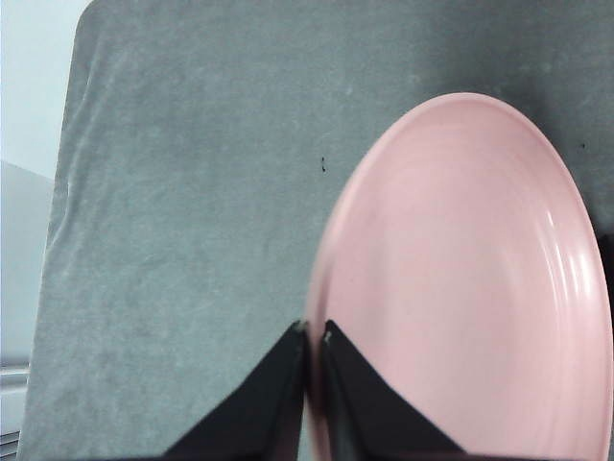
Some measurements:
Are the camera and the round pink plastic plate at (x=460, y=288) separated by more than 5 inches? Answer yes or no.

yes

So how far away from us is the point at (x=324, y=43) in this picture? Tell me briefly.

Roughly 19.0 inches.

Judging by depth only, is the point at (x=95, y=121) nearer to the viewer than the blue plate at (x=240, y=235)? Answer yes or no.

No blue plate in view, so I can't say.

